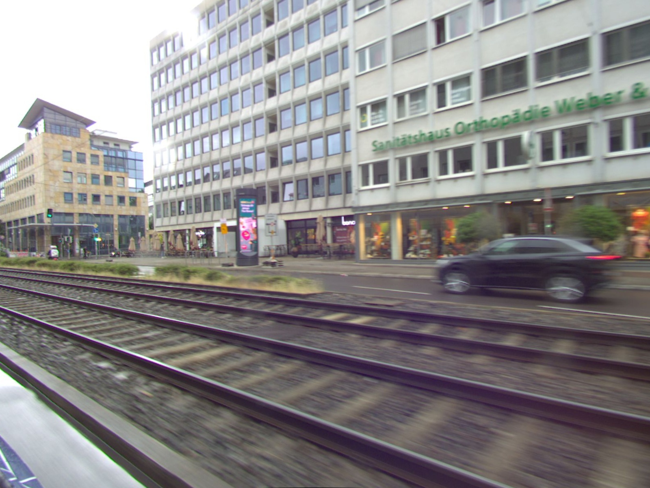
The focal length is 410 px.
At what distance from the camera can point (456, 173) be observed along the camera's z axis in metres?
20.2

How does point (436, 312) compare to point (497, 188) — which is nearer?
point (436, 312)

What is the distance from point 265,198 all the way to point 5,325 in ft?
105

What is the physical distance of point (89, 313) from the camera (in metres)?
9.51

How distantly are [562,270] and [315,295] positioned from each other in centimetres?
584

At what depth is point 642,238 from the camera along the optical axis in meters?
15.4

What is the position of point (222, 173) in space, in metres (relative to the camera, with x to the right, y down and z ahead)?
(-11.27, -7.51, 44.23)

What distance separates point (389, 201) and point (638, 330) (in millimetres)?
16440

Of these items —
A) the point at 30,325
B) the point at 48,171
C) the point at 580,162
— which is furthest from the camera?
the point at 48,171

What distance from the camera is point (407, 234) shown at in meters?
26.5

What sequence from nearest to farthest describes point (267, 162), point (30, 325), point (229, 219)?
point (30, 325), point (267, 162), point (229, 219)

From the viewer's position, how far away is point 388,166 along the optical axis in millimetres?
26304

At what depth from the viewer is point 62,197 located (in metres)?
64.6

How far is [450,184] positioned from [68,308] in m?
16.7

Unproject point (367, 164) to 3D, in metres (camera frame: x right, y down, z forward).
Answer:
(2.46, -4.41, 23.26)

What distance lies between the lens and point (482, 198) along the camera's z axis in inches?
746

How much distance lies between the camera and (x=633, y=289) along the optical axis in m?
8.50

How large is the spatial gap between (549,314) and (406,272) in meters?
10.9

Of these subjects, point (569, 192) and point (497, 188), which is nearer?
point (569, 192)

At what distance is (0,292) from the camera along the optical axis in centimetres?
1494

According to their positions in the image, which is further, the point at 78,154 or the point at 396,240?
the point at 78,154

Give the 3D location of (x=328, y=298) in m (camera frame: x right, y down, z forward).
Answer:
(0.09, 1.37, 10.45)

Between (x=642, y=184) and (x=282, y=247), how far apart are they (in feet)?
90.1
